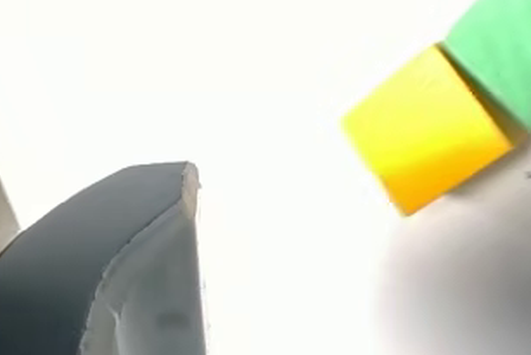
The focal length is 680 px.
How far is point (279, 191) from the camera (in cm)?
29.4
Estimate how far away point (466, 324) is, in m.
0.262
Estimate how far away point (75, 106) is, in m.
0.350
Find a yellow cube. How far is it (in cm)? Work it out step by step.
Location: (424, 134)
Edge pixels: (372, 171), (473, 95)
Apparent span = √((473 - 372)² + (171 - 95)²) = 126 px
Actual span ≈ 3.9 cm
Distance from the camera = focal length × actual span / apparent span = 680 × 3.9 / 126 = 21.0 cm
